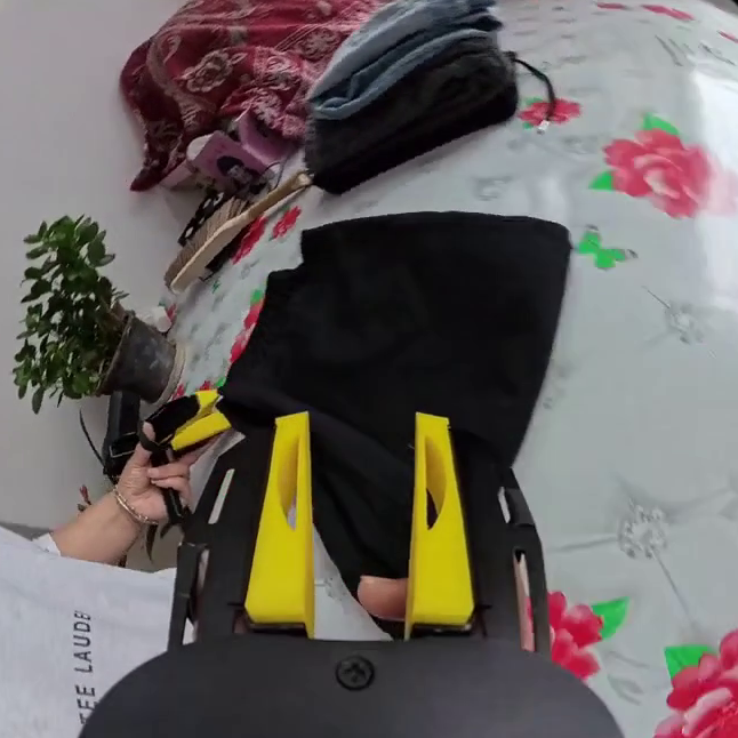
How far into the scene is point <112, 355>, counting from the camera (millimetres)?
~564 millimetres
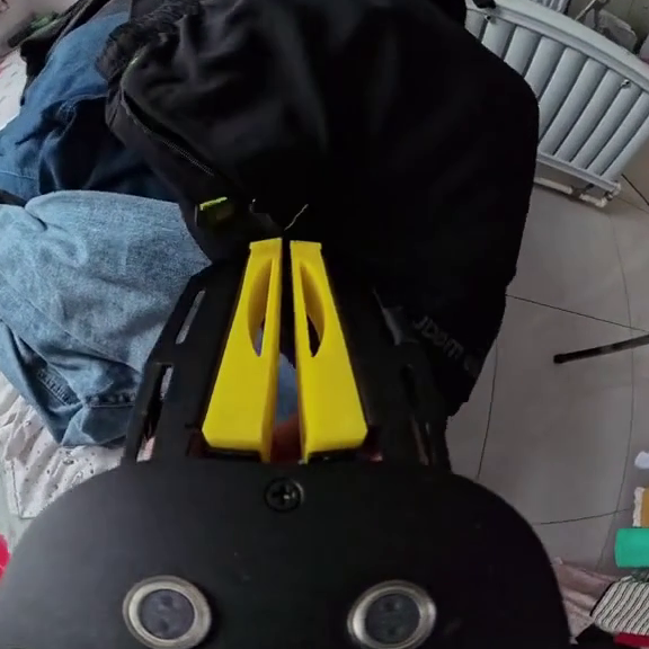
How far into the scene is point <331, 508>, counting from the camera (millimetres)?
~51 millimetres
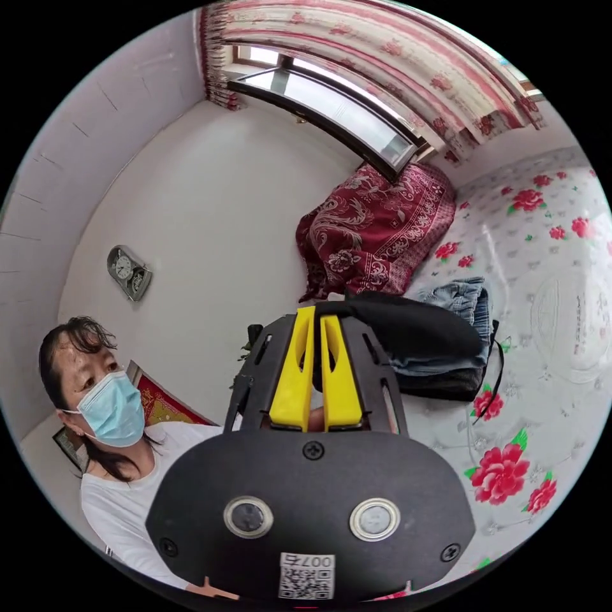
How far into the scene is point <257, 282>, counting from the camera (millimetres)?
~1152 millimetres
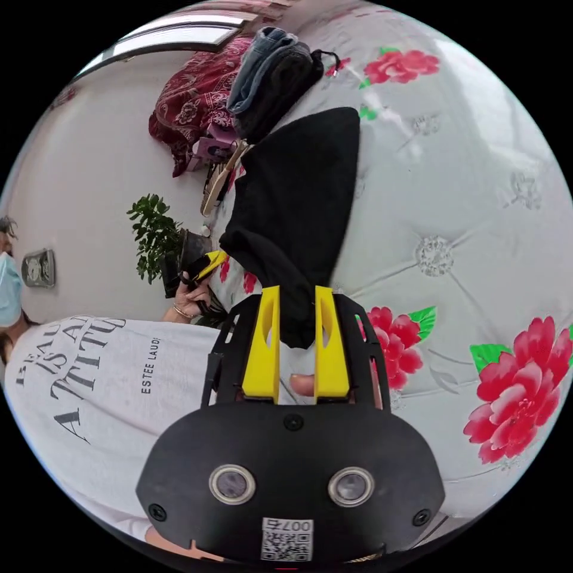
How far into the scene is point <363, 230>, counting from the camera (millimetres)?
~158 millimetres
